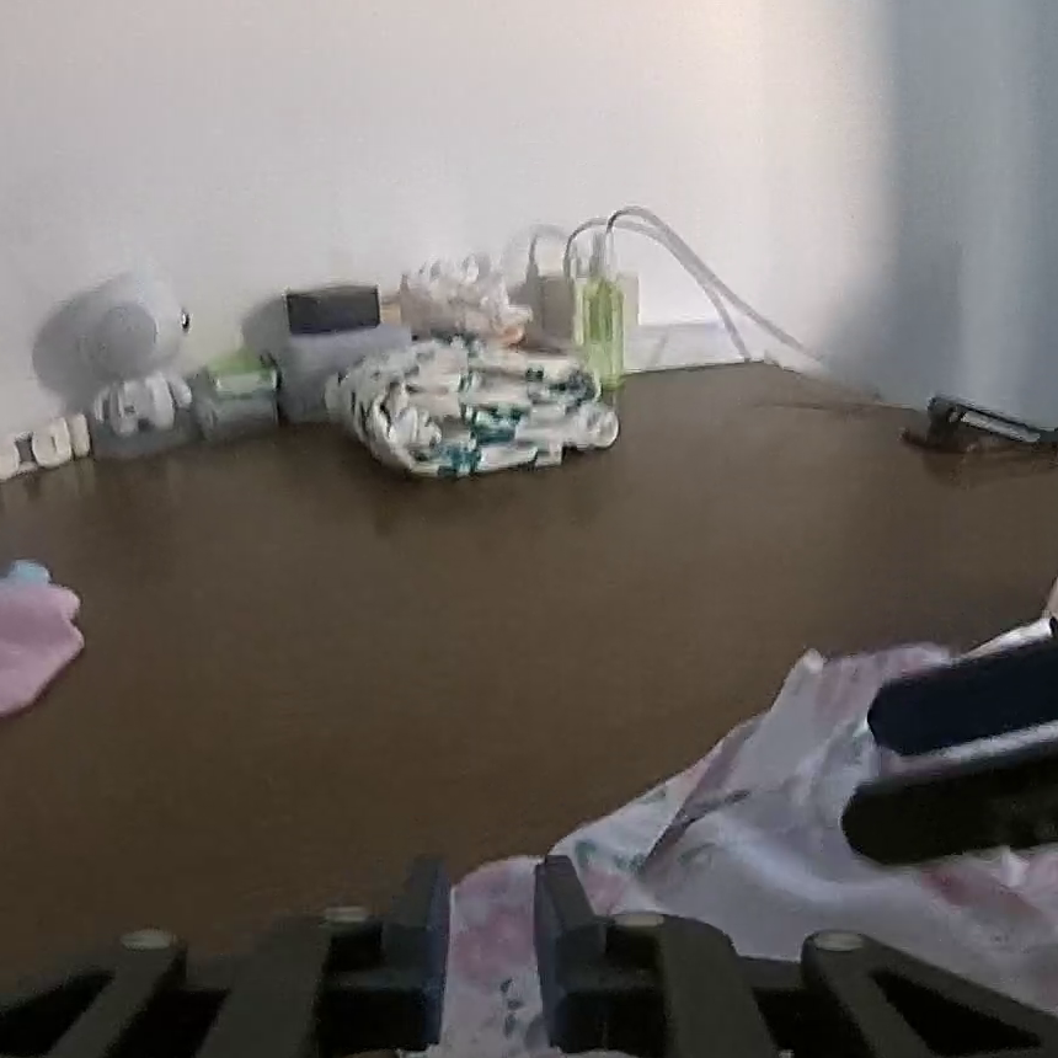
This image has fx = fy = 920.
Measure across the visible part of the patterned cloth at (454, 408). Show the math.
Actual size ≈ 17.8 cm
Endpoints: (327, 408), (609, 408)
Size in the image = 609 - 327 = 282 px
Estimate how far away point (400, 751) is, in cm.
28.9
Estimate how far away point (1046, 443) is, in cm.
56.5
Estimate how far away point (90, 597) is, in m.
0.405
